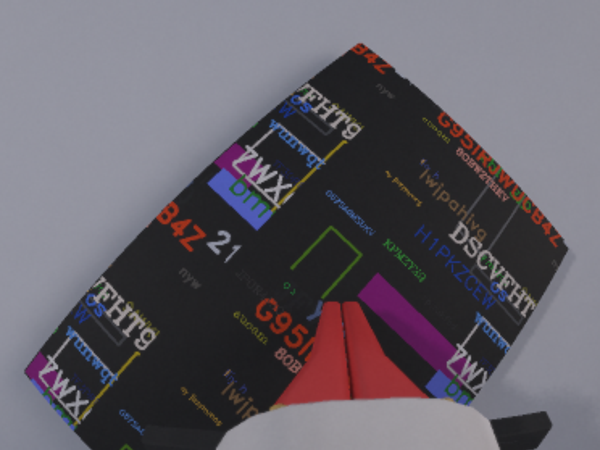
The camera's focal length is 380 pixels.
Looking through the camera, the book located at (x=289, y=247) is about 15 centimeters away.
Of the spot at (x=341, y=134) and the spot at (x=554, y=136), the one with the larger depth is the spot at (x=554, y=136).
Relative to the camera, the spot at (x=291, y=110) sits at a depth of 16 centimeters.
